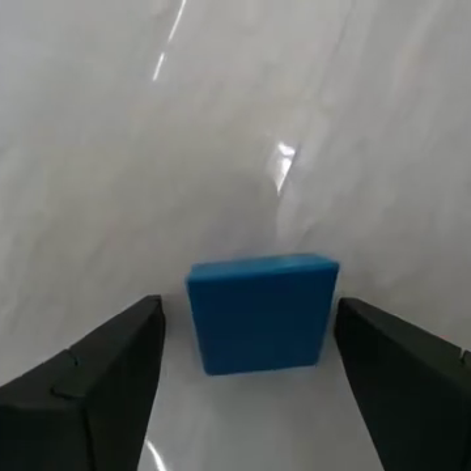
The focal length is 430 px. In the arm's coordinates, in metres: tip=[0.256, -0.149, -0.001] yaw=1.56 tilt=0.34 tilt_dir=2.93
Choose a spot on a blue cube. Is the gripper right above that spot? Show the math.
Blue cube: pixel (263, 314)
Going straight down, the gripper lands at: (253, 312)
Offset right in the image ≈ -0.002 m
Offset up in the image ≈ 0.004 m
Image right, in the arm's axes = (cos(yaw), sin(yaw)) = (cos(1.56), sin(1.56)) = (0.011, 1.000)
Image up, in the arm's axes = (-sin(yaw), cos(yaw)) = (-1.000, 0.011)
Move = offset right × image right + offset up × image up = -0.002 × (0.011, 1.000) + 0.004 × (-1.000, 0.011) = (-0.004, -0.002) m
Goal = tip + move = (0.256, -0.149) + (-0.004, -0.002) = (0.252, -0.151) m
Length of the move = √((-0.004)² + (-0.002)²) = 0.004 m
Lined up (within 0.02 m)? 0.004 < 0.02, so yes
